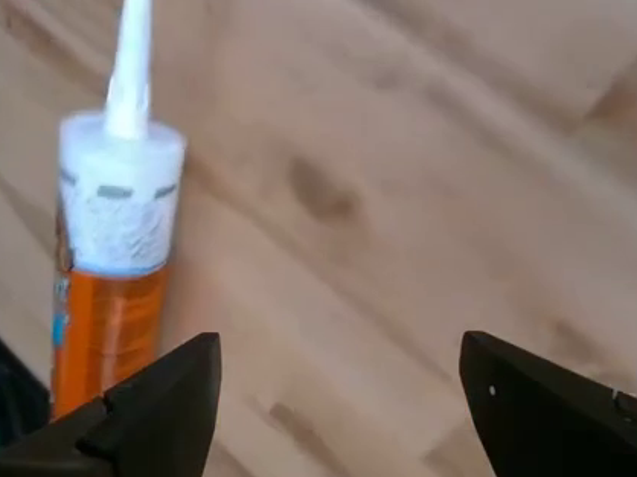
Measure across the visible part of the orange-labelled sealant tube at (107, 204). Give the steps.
True size ≈ 5.1 cm
Opposite edges: (59, 202), (176, 207)
Size in the image = sqrt((176 - 59)^2 + (207 - 202)^2) = 117 px
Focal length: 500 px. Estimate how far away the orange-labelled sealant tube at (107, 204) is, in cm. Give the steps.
Depth = focal length * true size / size in the image = 500 * 5.1 / 117 = 21.8 cm
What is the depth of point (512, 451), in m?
0.085
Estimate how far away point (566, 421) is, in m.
0.071
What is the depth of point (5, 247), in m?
0.348
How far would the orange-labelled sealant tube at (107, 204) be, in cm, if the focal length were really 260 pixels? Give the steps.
Depth = focal length * true size / size in the image = 260 * 5.1 / 117 = 11.3 cm
